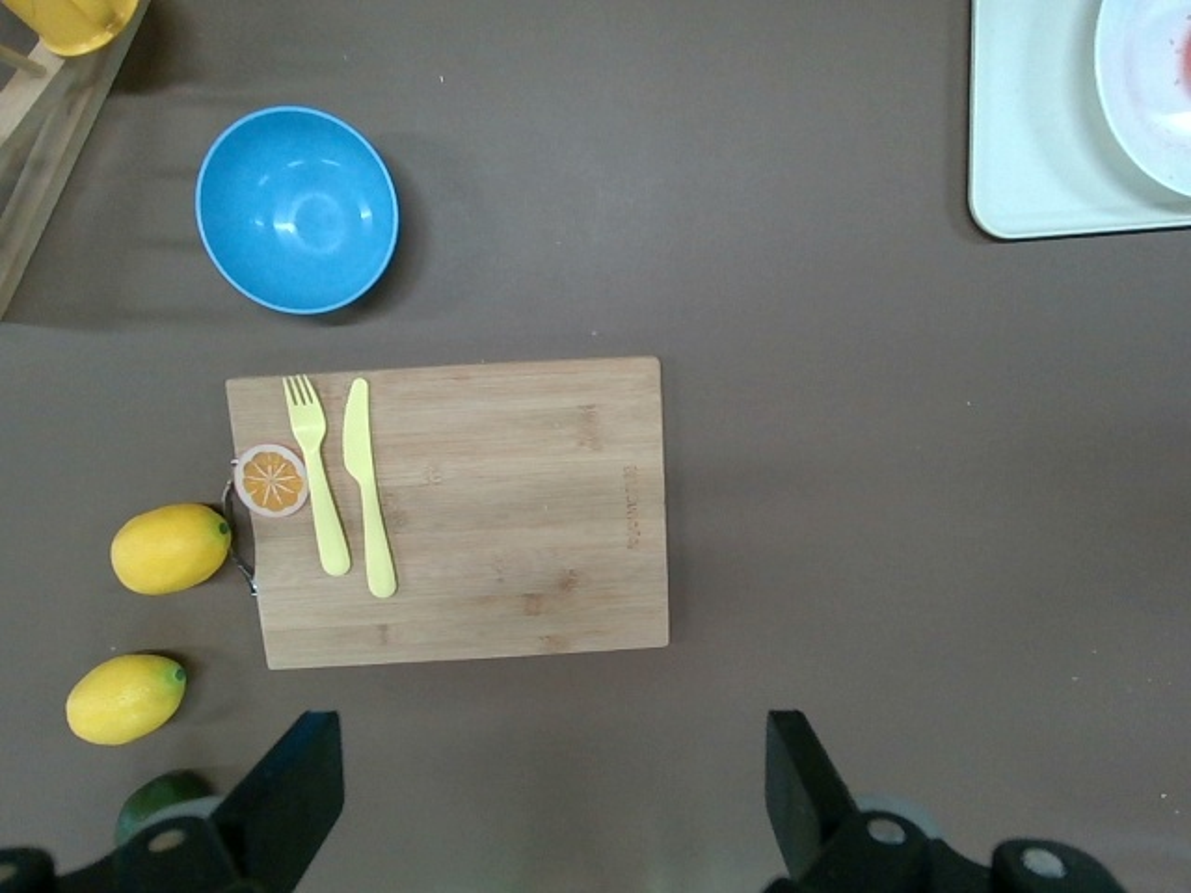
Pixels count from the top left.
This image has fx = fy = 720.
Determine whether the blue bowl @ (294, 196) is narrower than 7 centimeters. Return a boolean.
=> False
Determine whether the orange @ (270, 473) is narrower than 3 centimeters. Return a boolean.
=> False
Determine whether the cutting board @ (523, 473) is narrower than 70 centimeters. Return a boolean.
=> True
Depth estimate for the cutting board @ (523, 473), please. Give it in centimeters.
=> Close to 56.7 centimeters.
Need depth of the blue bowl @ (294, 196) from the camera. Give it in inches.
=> The camera is 20.5 inches from the blue bowl @ (294, 196).
